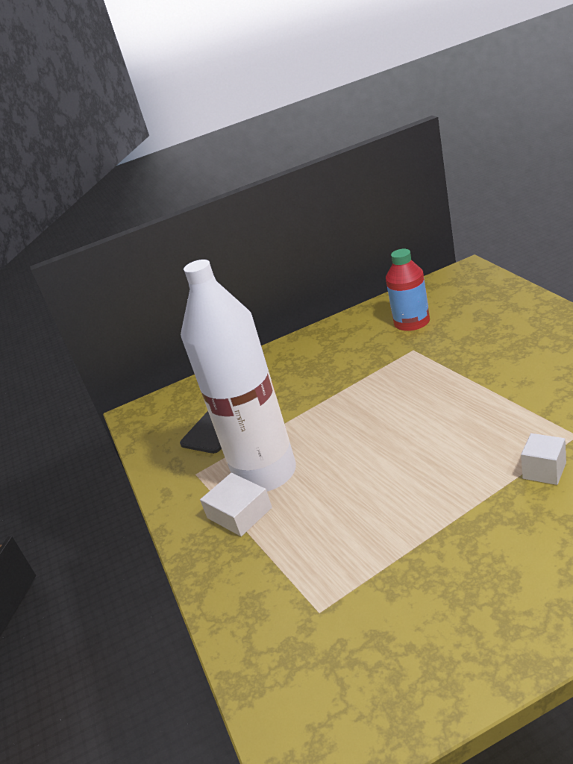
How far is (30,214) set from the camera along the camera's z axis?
4.091 meters

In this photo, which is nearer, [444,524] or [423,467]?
[444,524]

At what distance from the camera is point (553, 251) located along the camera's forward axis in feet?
8.516

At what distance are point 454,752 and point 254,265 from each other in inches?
34.79

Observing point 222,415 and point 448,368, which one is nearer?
point 222,415

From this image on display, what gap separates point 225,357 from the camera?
86.1cm

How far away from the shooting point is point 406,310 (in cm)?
119.8

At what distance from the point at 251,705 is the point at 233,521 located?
0.236 meters

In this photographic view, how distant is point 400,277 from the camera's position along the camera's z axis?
117.4 cm

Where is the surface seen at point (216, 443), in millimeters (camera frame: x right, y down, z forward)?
(-101, 89, 1074)

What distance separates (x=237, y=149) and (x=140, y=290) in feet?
11.896

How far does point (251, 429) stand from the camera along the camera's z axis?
919 millimetres

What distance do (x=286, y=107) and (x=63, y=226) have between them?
6.466ft

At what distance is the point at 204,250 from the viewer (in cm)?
127.3

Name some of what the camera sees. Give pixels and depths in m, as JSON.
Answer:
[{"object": "box", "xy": [236, 503], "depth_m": 0.915}]

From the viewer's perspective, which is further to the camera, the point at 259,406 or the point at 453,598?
the point at 259,406

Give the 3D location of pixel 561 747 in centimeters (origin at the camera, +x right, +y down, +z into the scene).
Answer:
(44.9, 59.7, 121.2)

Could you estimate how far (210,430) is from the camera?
1.104m
